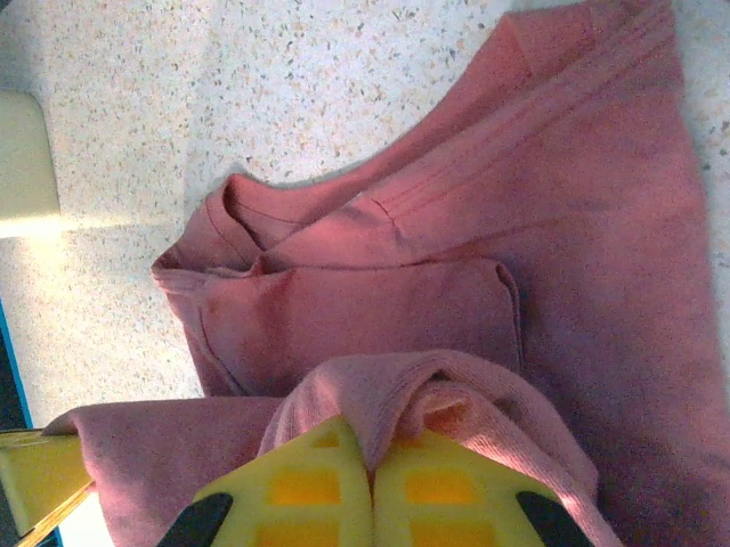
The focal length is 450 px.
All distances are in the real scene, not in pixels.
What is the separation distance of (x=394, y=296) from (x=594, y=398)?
0.09 m

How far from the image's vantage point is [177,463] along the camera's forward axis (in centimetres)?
18.5

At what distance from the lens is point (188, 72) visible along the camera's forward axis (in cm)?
25.5

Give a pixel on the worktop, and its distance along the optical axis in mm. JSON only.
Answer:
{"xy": [286, 91], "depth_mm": 216}

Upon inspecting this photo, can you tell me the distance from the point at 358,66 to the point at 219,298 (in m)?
0.14

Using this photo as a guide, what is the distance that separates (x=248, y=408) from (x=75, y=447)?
7.4cm

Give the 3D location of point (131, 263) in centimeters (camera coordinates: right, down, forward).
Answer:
(-17.9, -1.1, 33.8)

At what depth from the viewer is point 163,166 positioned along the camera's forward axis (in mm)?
289

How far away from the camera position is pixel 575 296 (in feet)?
0.50

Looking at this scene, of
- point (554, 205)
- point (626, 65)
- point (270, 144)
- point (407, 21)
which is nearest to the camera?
point (626, 65)

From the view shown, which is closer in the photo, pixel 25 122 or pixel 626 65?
pixel 626 65

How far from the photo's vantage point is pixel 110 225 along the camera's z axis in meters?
0.35

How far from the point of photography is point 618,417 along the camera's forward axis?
15.2 cm

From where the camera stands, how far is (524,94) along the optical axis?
15.1 centimetres

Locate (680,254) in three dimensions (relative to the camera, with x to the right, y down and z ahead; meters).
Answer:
(0.095, -0.007, 0.134)

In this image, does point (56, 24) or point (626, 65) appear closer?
point (626, 65)

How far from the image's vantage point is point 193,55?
251mm

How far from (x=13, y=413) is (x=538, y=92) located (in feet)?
2.50
